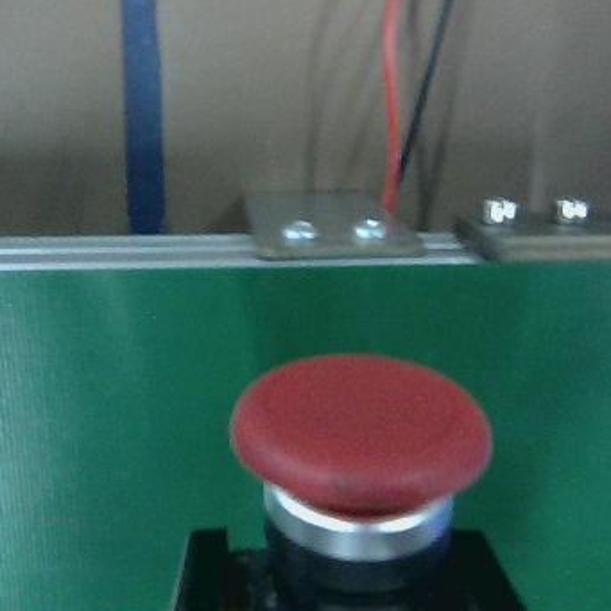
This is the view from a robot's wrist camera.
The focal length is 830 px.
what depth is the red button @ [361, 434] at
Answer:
The camera is 12.8 centimeters from the red button @ [361, 434].
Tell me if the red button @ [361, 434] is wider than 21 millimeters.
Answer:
yes
